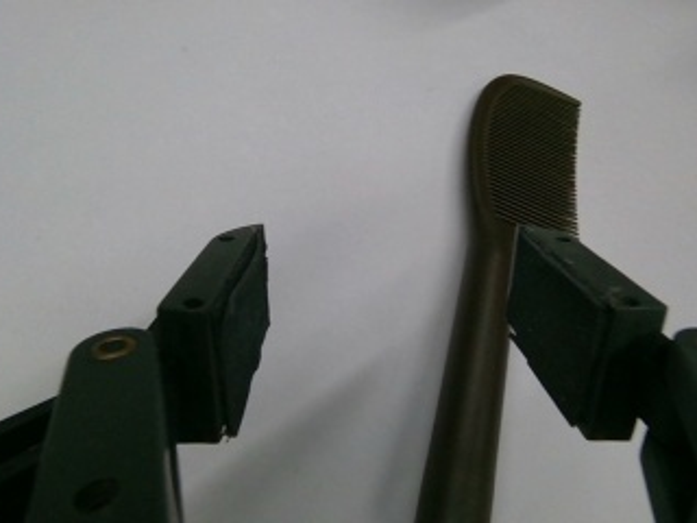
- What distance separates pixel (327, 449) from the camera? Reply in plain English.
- The camera's distance to pixel (327, 449) comes out to 13.4 cm.
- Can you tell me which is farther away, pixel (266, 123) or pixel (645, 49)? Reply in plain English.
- Ranking pixel (266, 123) and pixel (645, 49) by depth, the farther comes out as pixel (645, 49).
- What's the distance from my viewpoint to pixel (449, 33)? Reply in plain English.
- From the viewpoint of this photo, pixel (449, 33) is 24.1 cm away.
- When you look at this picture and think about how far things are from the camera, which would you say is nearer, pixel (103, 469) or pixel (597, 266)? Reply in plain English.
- From the camera's viewpoint, the closer of pixel (103, 469) and pixel (597, 266) is pixel (103, 469).
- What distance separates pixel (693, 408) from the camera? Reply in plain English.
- The camera is separated from pixel (693, 408) by 6.1 cm.
